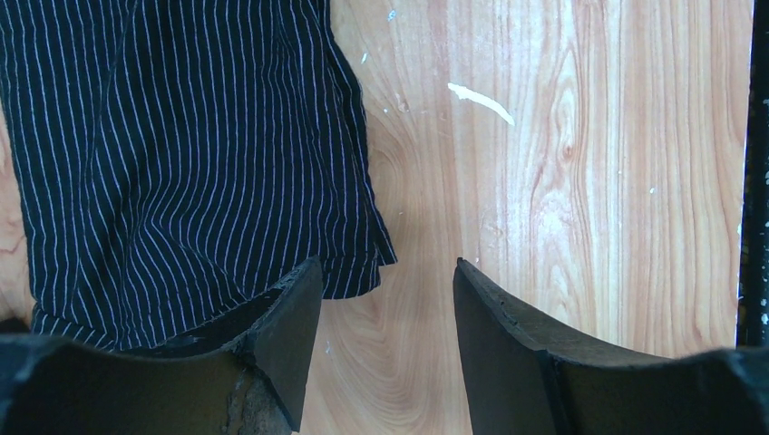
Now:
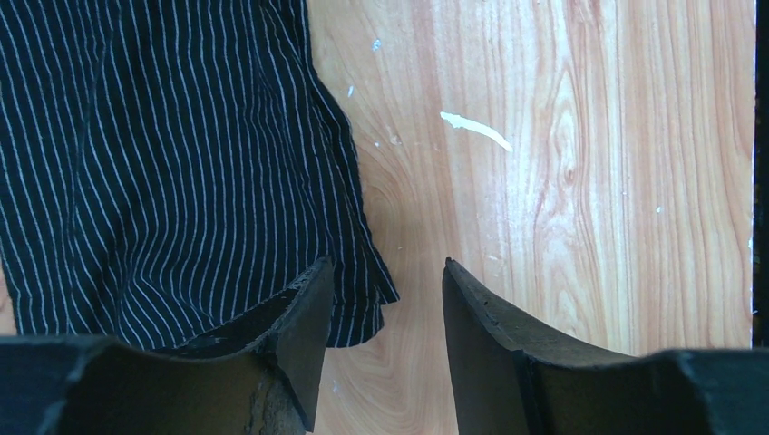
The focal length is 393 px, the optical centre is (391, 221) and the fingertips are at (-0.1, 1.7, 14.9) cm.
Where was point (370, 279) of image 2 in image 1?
[370, 236]
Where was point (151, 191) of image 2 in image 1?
[168, 142]
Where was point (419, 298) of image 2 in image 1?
[416, 264]
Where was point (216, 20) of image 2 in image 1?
out of view
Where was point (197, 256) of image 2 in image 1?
[206, 206]
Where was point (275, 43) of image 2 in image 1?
[297, 3]
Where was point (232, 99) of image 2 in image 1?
[251, 57]
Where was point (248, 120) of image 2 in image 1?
[265, 78]
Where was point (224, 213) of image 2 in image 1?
[235, 167]
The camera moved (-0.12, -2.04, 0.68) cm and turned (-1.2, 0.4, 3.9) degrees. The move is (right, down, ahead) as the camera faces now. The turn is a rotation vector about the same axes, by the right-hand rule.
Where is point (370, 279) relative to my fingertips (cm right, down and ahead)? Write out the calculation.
Same point in image 1: (370, 236)
Lens distortion: small
Without the rotation = (370, 236) rotated by (1.2, -0.4, -3.9) degrees = (368, 229)
Parallax in y = 229 − 279 = -50 px
Pixels from centre = 229 − 221 = 8 px
Depth = (focal length × move down − pixels from centre × move ahead) ÷ parallax = (393 × (-2.04) − 8 × 0.68) ÷ (-50) = (-801.72 − 5.44) ÷ (-50) = -807.16 ÷ (-50) = 16.1 cm
Right of the camera = (x − centre x) × depth ÷ focal length = (370 − 391) × 16.1 ÷ 393 = -0.9 cm
Down from the camera = (y − centre y) × depth ÷ focal length = (279 − 221) × 16.1 ÷ 393 = 2.4 cm
Offset = (right, down, depth) − fingertips = (-0.9, 2.4, 16.1) − (-0.1, 1.7, 14.9) = (-0.8, 0.7, 1.2) cm
Would the fingertips close on that exact spot? maybe
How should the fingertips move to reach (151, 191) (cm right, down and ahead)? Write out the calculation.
Same point in image 1: (168, 142)
Lens distortion: small
Without the rotation = (168, 142) rotated by (1.2, -0.4, -3.9) degrees = (158, 149)
Parallax in y = 149 − 191 = -42 px
Pixels from centre = 149 − 221 = -72 px
Depth = (focal length × move down − pixels from centre × move ahead) ÷ parallax = (393 × (-2.04) − (-72) × 0.68) ÷ (-42) = (-801.72 − (-48.96)) ÷ (-42) = -752.76 ÷ (-42) = 17.9 cm
Right of the camera = (x − centre x) × depth ÷ focal length = (151 − 391) × 17.9 ÷ 393 = -10.9 cm
Down from the camera = (y − centre y) × depth ÷ focal length = (191 − 221) × 17.9 ÷ 393 = -1.4 cm
Offset = (right, down, depth) − fingertips = (-10.9, -1.4, 17.9) − (-0.1, 1.7, 14.9) = (-10.8, -3.1, 3.0) cm
Would the fingertips close on that exact spot? no
